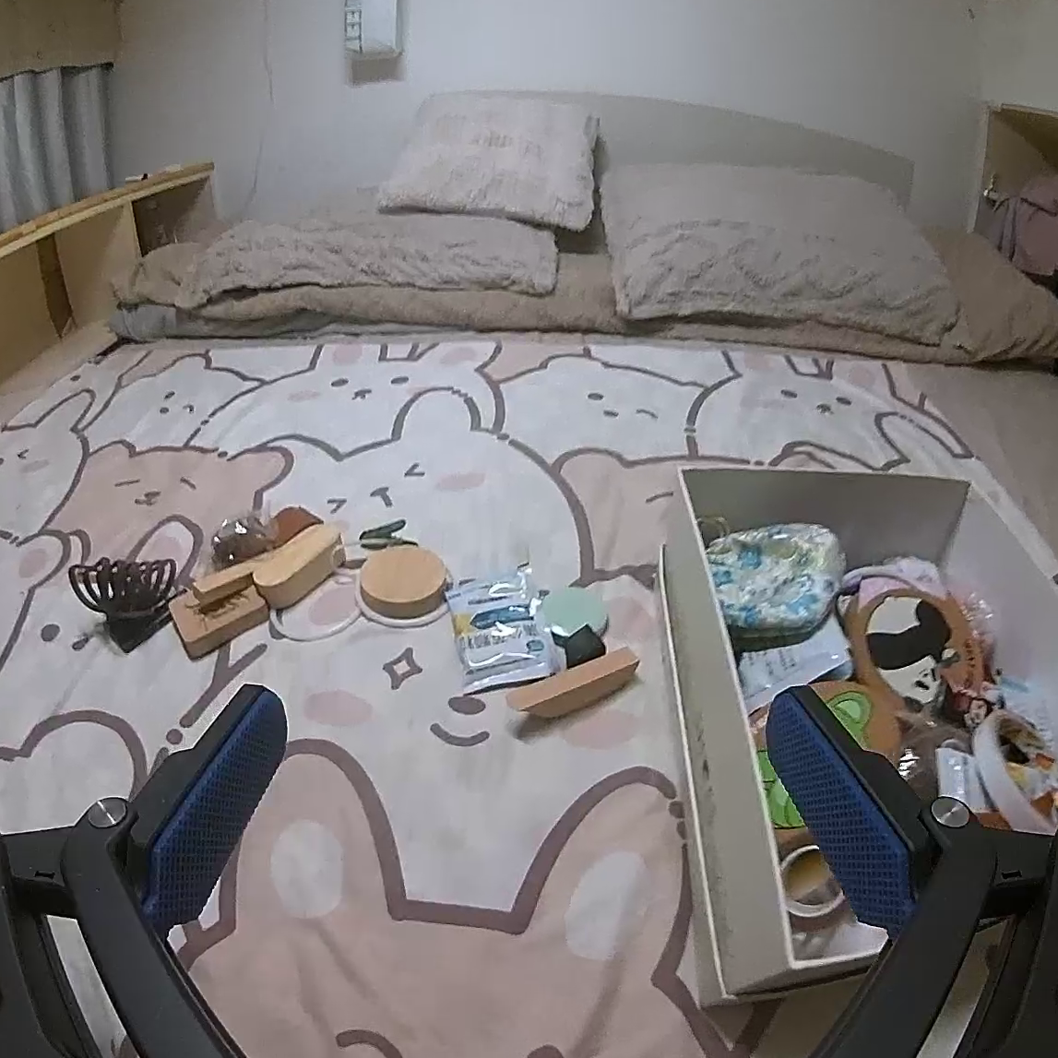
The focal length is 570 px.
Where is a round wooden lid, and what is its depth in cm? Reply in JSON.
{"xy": [403, 581], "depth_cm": 42.1}
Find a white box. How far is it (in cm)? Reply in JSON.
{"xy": [941, 522], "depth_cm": 37.9}
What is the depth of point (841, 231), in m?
0.828
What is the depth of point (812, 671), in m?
0.269
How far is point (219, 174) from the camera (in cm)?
105.0
